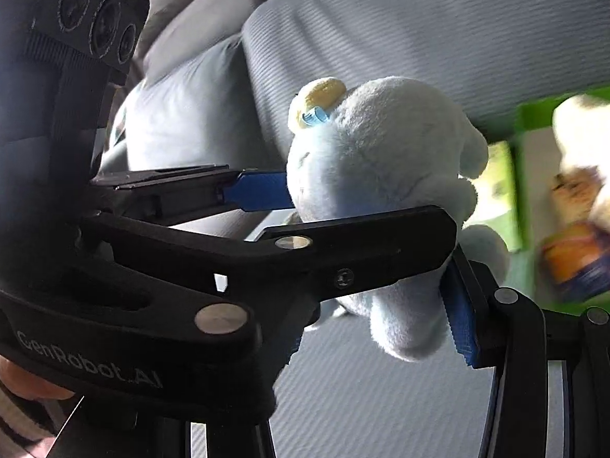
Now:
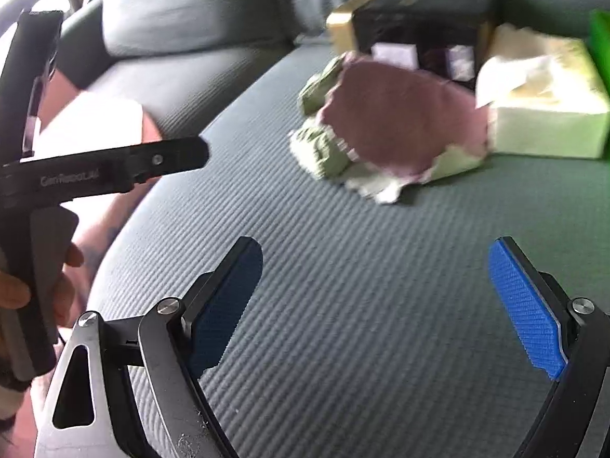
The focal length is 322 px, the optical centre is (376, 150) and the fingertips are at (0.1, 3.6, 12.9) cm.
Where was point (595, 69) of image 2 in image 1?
[509, 169]
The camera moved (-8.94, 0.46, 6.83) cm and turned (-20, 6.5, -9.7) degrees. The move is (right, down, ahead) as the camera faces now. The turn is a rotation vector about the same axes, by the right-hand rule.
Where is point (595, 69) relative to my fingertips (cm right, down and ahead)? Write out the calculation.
Same point in image 1: (509, 169)
Lens distortion: too large to triangulate
Estimated depth: about 21.8 cm
Right of the camera: about 18.4 cm
Down from the camera: about -6.8 cm
From the fingertips = (right, down, depth) - fingertips = (18.4, -6.8, 21.8) - (0.1, 3.6, 12.9) = (18.3, -10.4, 8.9) cm
Between the fingers? no
